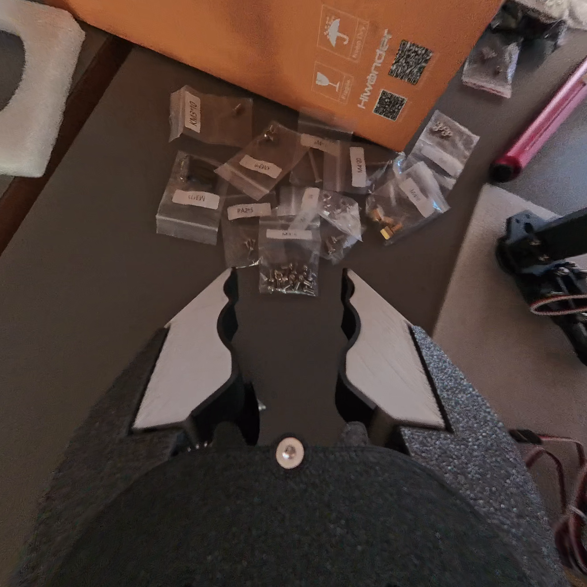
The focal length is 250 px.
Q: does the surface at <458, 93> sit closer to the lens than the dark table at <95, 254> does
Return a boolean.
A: false
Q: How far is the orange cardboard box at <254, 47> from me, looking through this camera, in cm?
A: Roughly 15.1 centimetres from the viewpoint.
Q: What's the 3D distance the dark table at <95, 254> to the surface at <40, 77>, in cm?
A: I get 12.0 centimetres.
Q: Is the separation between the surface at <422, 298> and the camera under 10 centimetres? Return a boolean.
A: false
